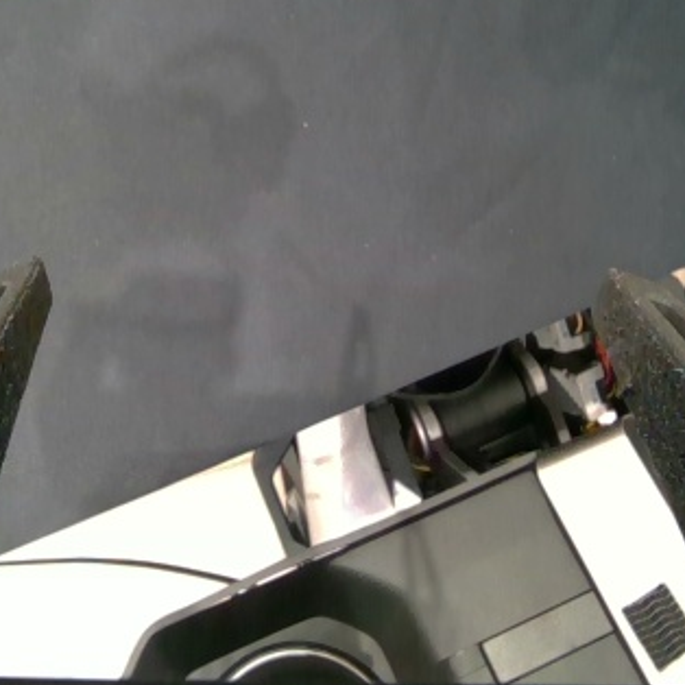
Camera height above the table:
10.8 inches
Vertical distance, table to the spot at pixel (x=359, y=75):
0.0 inches
